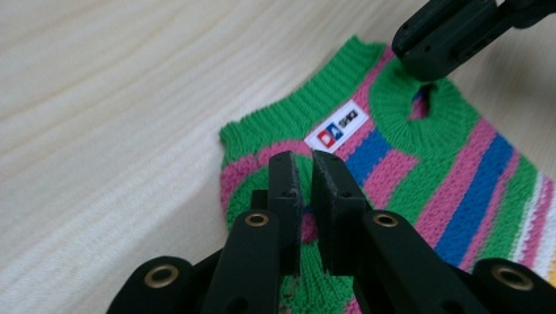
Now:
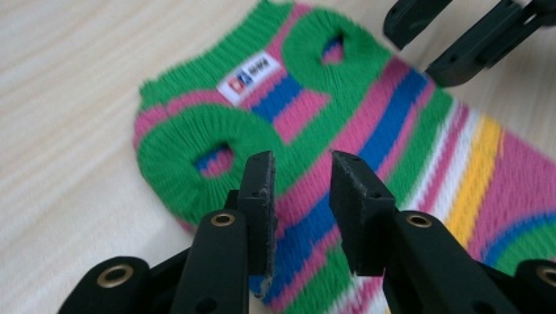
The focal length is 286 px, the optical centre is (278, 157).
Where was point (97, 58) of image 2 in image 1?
[175, 87]
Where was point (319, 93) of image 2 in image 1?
[407, 156]
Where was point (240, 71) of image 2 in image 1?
[329, 122]
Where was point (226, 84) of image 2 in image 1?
[315, 136]
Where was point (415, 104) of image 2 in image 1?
[501, 176]
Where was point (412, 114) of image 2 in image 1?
[499, 188]
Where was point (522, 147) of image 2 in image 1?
out of view
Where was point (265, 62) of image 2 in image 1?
[355, 114]
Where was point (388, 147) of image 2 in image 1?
[477, 224]
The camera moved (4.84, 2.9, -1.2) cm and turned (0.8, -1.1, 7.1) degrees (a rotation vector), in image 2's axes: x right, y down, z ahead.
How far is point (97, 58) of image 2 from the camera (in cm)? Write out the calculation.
Match in image 1: (175, 87)
Lens distortion: small
Without the rotation = (175, 87) rotated by (-0.8, 1.1, -7.1) degrees = (174, 104)
Shift in x = 174 - 97 = 77 px
Pixels from centre = 174 - 278 = -104 px
Depth = (focal length * move right - pixels from centre * move ahead) / shift = (286 * 4.84 - (-104) * (-1.2)) / 77 = (1384.24 - 124.8) / 77 = 1259.44 / 77 = 16.4 cm
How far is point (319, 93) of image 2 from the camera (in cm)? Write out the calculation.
Match in image 1: (407, 156)
Lens distortion: small
Without the rotation = (407, 156) rotated by (-0.8, 1.1, -7.1) degrees = (413, 144)
Shift in x = 413 - 319 = 94 px
Pixels from centre = 413 - 278 = 135 px
Depth = (focal length * move right - pixels from centre * move ahead) / shift = (286 * 4.84 - 135 * (-1.2)) / 94 = (1384.24 - (-162)) / 94 = 1546.24 / 94 = 16.4 cm
